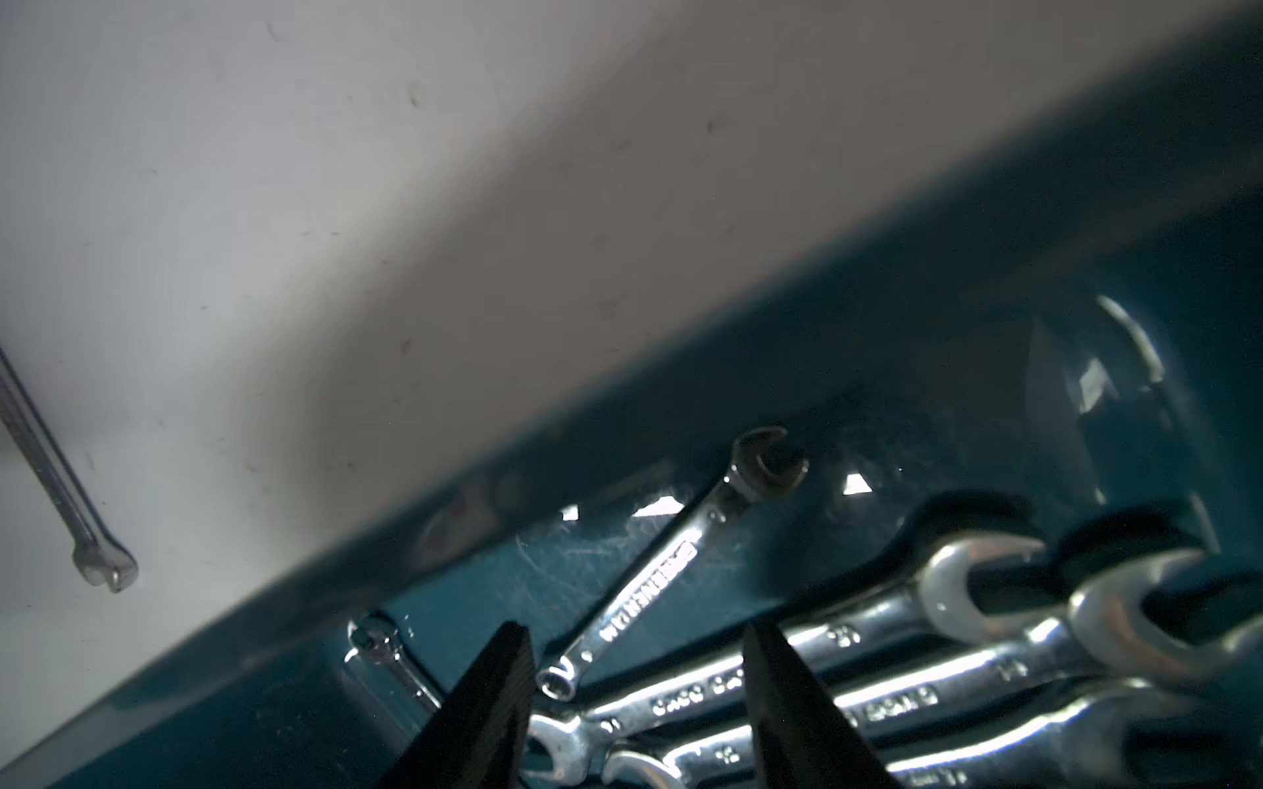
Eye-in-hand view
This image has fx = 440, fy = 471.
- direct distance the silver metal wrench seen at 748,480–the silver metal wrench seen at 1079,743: 9 centimeters
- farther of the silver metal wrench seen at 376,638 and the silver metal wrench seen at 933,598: the silver metal wrench seen at 376,638
